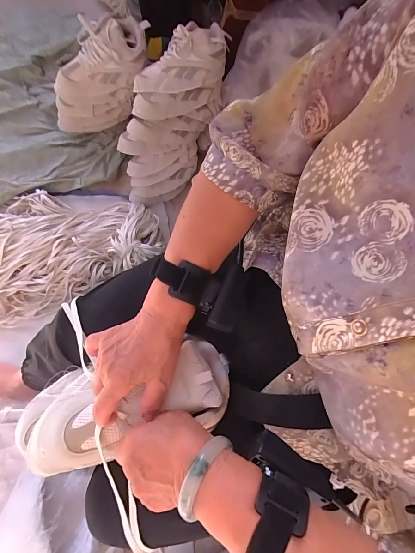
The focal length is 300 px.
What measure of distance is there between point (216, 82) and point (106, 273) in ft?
1.781

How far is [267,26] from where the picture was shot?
0.774 m

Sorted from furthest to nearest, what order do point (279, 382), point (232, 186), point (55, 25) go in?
point (55, 25)
point (279, 382)
point (232, 186)

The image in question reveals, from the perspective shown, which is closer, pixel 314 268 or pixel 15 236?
pixel 314 268

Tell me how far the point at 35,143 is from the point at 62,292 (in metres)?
0.467

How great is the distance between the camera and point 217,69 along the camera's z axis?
0.701m

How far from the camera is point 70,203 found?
0.833m

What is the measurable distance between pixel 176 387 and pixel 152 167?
0.645 meters

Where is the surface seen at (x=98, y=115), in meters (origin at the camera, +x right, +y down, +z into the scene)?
(-0.330, -0.487, 0.894)

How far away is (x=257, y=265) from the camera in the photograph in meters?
0.308

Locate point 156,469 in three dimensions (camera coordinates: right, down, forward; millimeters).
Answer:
(-44, 164, 252)

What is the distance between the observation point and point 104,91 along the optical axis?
2.687 ft

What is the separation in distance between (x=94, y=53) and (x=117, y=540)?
0.974 meters

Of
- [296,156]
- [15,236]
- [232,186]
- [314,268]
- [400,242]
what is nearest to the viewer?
[400,242]

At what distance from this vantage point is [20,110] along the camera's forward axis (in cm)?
86.5

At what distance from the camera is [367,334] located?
17.8 cm

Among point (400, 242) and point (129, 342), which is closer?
point (400, 242)

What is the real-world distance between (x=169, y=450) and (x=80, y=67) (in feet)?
2.993

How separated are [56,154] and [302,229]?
2.960 ft

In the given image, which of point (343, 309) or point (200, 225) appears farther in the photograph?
point (200, 225)

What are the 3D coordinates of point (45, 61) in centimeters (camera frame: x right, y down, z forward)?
(-54.2, -71.8, 98.6)

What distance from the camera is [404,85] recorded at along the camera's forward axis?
15.9cm

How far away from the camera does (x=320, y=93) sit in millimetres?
213
